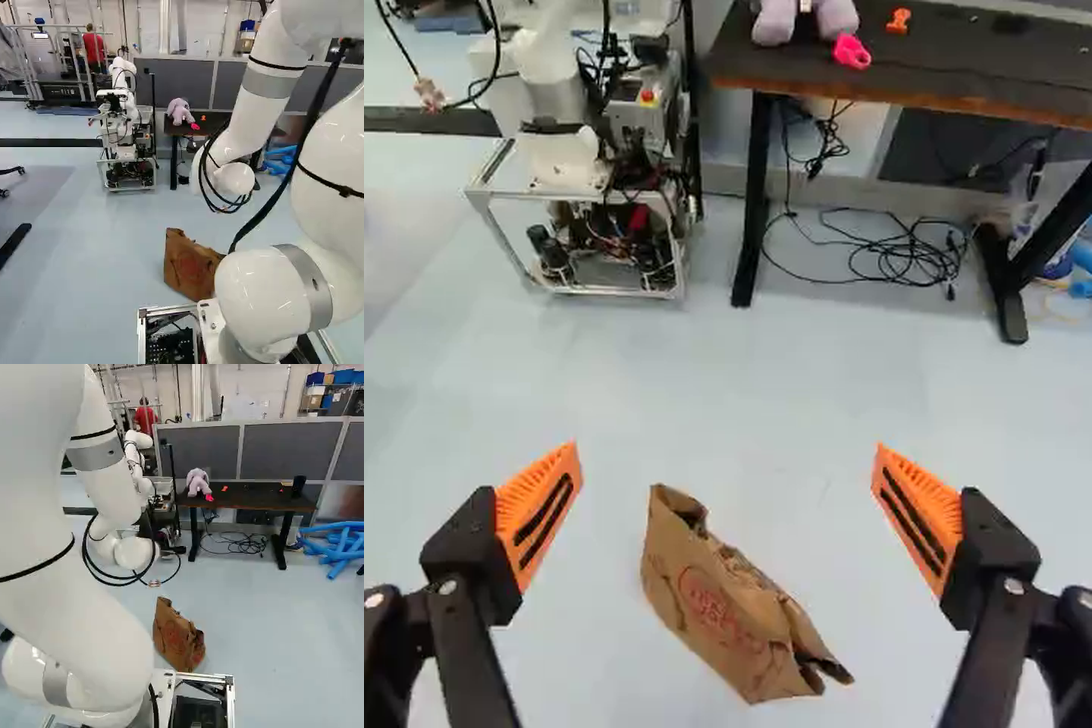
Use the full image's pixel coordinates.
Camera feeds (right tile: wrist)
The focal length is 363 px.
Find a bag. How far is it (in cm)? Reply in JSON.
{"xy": [722, 613], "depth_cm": 59.0}
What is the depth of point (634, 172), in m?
0.846
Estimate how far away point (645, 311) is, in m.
1.145
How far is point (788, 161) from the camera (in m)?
1.182
